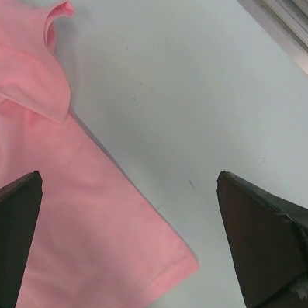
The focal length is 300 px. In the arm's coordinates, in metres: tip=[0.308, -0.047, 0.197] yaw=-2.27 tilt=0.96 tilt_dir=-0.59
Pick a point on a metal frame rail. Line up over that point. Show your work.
Metal frame rail: at (299, 26)
Where the gripper would land: (157, 171)
Offset right in the picture ≈ 0.154 m
Offset up in the picture ≈ 0.154 m
Picture right, in the arm's axes = (cos(yaw), sin(yaw)) = (cos(-2.27), sin(-2.27)) = (-0.644, -0.765)
Picture up, in the arm's axes = (-sin(yaw), cos(yaw)) = (0.765, -0.644)
Move = offset right × picture right + offset up × picture up = 0.154 × (-0.644, -0.765) + 0.154 × (0.765, -0.644) = (0.019, -0.217) m
New position = tip + move = (0.308, -0.047) + (0.019, -0.217) = (0.327, -0.264) m
Distance to move = √(0.019² + (-0.217)²) = 0.218 m
Lined up to begin with (within 0.02 m)? 0.218 ≥ 0.02, so no
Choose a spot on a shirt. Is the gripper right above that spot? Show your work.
Shirt: at (28, 151)
Where the gripper would land: (157, 171)
Offset right in the picture ≈ -0.146 m
Offset up in the picture ≈ 0.023 m
Picture right, in the arm's axes = (cos(yaw), sin(yaw)) = (cos(-2.27), sin(-2.27)) = (-0.644, -0.765)
Picture up, in the arm's axes = (-sin(yaw), cos(yaw)) = (0.765, -0.644)
Move = offset right × picture right + offset up × picture up = -0.146 × (-0.644, -0.765) + 0.023 × (0.765, -0.644) = (0.112, 0.097) m
New position = tip + move = (0.308, -0.047) + (0.112, 0.097) = (0.420, 0.050) m
Distance to move = √(0.112² + 0.097²) = 0.148 m
Lined up (within 0.02 m)? 0.148 ≥ 0.02, so no
